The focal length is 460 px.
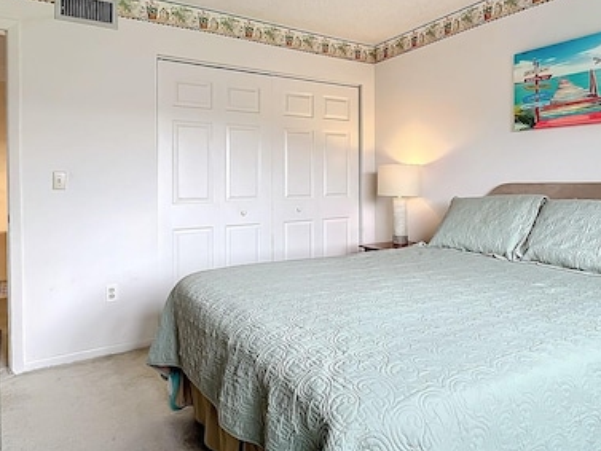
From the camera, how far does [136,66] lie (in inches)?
124

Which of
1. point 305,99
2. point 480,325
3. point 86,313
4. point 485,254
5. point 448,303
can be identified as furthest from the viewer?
point 305,99

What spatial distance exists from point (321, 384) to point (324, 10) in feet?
9.59

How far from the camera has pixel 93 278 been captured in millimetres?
3171

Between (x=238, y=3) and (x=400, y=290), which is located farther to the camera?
(x=238, y=3)

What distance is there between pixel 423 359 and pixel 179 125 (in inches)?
108

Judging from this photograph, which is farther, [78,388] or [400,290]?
[78,388]

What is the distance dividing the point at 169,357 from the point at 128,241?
1357mm

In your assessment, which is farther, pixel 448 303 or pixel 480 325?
pixel 448 303

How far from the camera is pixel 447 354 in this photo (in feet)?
3.81

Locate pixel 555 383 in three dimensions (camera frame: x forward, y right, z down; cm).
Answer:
(112, 62, 38)

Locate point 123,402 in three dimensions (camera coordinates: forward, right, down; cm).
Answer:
(259, -92, 92)

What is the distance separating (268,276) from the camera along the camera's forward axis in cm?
207

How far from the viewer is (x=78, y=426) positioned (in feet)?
7.73

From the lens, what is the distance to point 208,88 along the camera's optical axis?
3.44m

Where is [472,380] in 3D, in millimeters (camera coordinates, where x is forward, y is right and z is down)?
(1044, 389, 342)

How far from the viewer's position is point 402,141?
3.89 meters

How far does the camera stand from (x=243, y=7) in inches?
128

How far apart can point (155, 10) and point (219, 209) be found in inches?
58.8

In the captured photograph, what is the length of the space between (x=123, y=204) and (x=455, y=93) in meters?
2.51

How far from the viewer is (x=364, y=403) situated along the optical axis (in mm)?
990

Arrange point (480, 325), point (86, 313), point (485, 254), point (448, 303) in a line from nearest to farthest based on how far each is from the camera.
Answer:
point (480, 325)
point (448, 303)
point (485, 254)
point (86, 313)

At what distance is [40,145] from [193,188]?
3.31 feet
